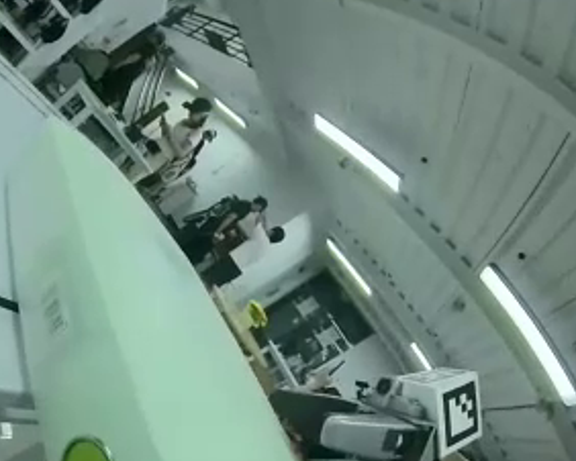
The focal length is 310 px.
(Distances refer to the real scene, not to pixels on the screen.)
| distance the spot at pixel (176, 143) to the spot at pixel (419, 211) | 2.58 metres |
| point-to-point distance the spot at pixel (407, 227)–the spot at pixel (374, 111) | 1.24 metres |
| distance camera to the spot at pixel (407, 227) | 3.58 metres |
| the spot at pixel (295, 84) vs the spot at pixel (52, 58) nearer | The spot at pixel (52, 58) |
| the spot at pixel (374, 111)-the spot at pixel (176, 143) closer to camera | The spot at pixel (176, 143) |
| true distance the spot at pixel (446, 298) to the spot at pixel (295, 84) | 3.26 metres |
| the spot at pixel (446, 298) camera depth | 3.88 metres |
| the spot at pixel (419, 211) camera distance | 3.56 metres |
